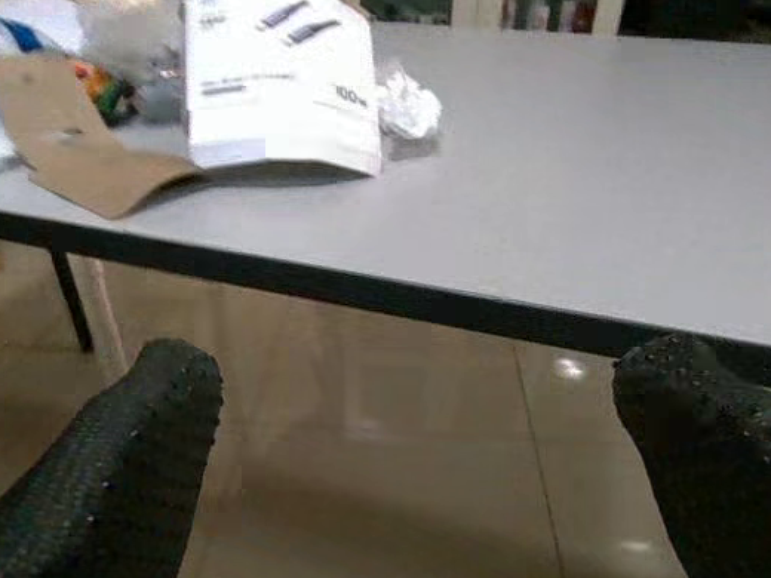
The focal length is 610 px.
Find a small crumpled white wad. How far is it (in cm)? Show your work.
Location: (411, 104)
Edges: (409, 74), (409, 141)
Apparent size = 141 − 74 = 67 px
True size ≈ 3.7 cm
Distance = focal length × true size ÷ apparent size = 610 × 3.7 ÷ 67 = 33.7 cm
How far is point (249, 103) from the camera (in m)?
0.296
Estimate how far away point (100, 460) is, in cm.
6.4
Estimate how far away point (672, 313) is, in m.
0.212
